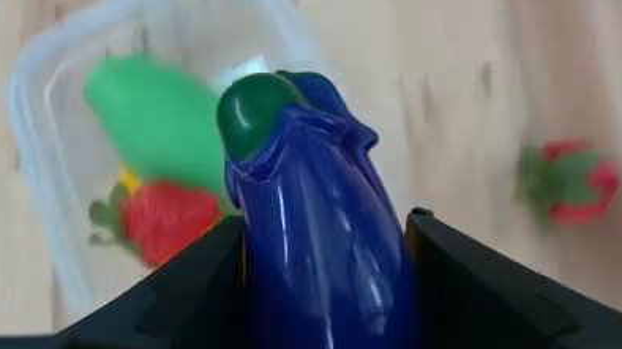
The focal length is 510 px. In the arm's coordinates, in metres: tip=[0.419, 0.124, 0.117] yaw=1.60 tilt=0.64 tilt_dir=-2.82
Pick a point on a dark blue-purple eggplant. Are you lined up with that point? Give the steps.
Dark blue-purple eggplant: at (321, 221)
Going straight down, the gripper lands at: (322, 236)
Offset right in the image ≈ 0.004 m
Offset up in the image ≈ 0.000 m
Image right, in the arm's axes = (cos(yaw), sin(yaw)) = (cos(1.60), sin(1.60)) = (-0.029, 1.000)
Image up, in the arm's axes = (-sin(yaw), cos(yaw)) = (-1.000, -0.029)
Move = offset right × image right + offset up × image up = 0.004 × (-0.029, 1.000) + 0.000 × (-1.000, -0.029) = (0.000, 0.004) m
Goal = tip + move = (0.419, 0.124) + (0.000, 0.004) = (0.419, 0.128) m
Length of the move = √(0.000² + 0.004²) = 0.004 m
Lined up (within 0.02 m)? 0.004 < 0.02, so yes
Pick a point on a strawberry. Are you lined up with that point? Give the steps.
Strawberry: at (163, 220)
Going straight down, the gripper lands at: (322, 236)
Offset right in the image ≈ -0.063 m
Offset up in the image ≈ 0.013 m
Image right, in the arm's axes = (cos(yaw), sin(yaw)) = (cos(1.60), sin(1.60)) = (-0.029, 1.000)
Image up, in the arm's axes = (-sin(yaw), cos(yaw)) = (-1.000, -0.029)
Move = offset right × image right + offset up × image up = -0.063 × (-0.029, 1.000) + 0.013 × (-1.000, -0.029) = (-0.011, -0.063) m
Goal = tip + move = (0.419, 0.124) + (-0.011, -0.063) = (0.408, 0.061) m
Length of the move = √((-0.011)² + (-0.063)²) = 0.064 m
Lined up (within 0.02 m)? 0.064 ≥ 0.02, so no
